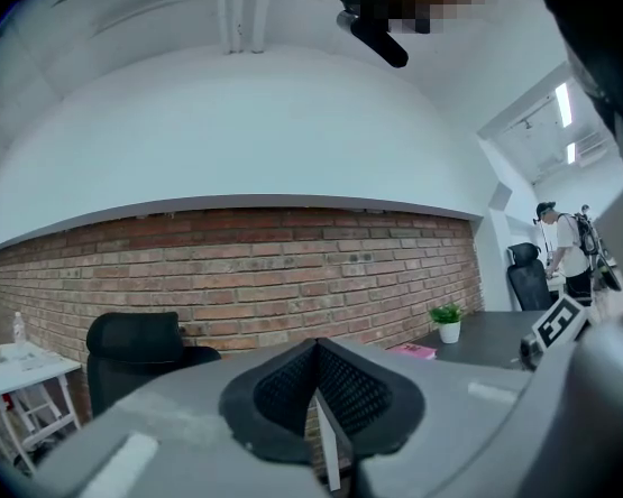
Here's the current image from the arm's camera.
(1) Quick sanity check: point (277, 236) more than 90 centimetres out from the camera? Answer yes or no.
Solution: no
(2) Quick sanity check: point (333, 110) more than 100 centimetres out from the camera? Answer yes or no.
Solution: no
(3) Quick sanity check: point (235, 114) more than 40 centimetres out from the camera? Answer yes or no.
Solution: yes
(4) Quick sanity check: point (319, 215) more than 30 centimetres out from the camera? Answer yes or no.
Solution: yes
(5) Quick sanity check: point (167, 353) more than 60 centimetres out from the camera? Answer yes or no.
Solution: no
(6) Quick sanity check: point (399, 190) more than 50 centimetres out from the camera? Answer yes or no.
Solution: yes
